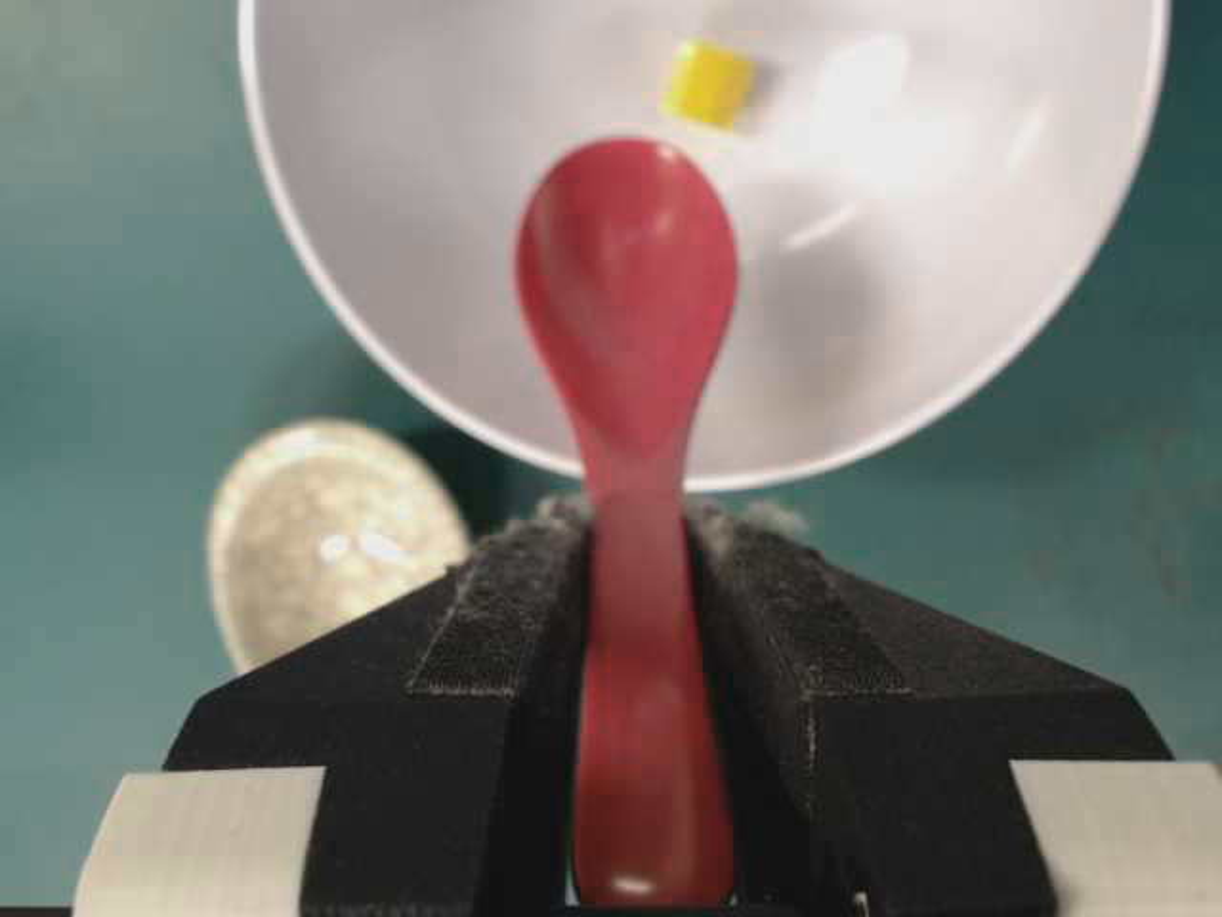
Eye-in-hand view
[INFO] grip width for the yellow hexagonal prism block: 1.7 cm.
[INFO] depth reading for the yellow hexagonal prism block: 25.0 cm.
